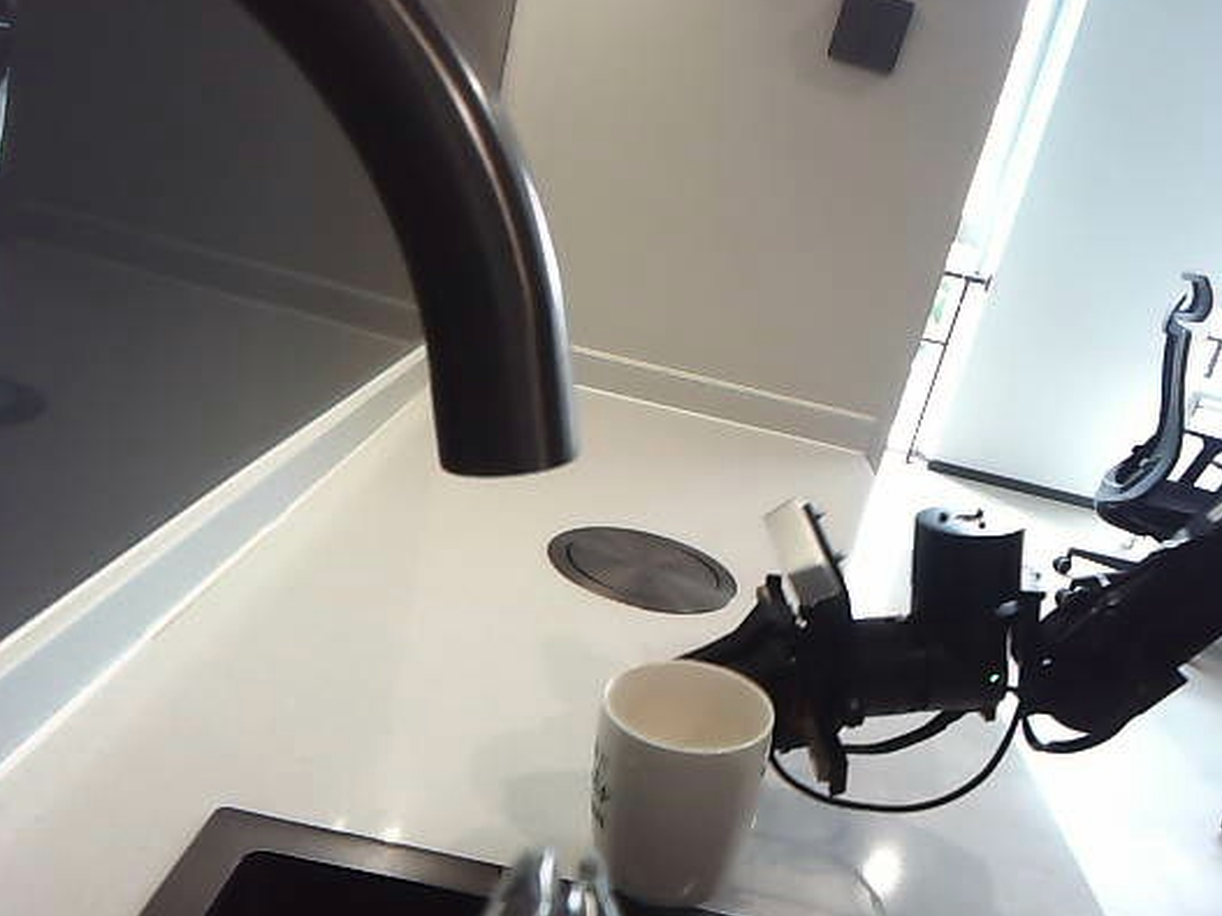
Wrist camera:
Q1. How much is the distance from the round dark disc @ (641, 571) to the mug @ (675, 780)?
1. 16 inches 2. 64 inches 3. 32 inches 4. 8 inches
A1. 1. 16 inches

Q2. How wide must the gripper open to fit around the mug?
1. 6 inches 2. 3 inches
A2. 2. 3 inches

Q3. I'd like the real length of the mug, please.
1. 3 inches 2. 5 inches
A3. 2. 5 inches

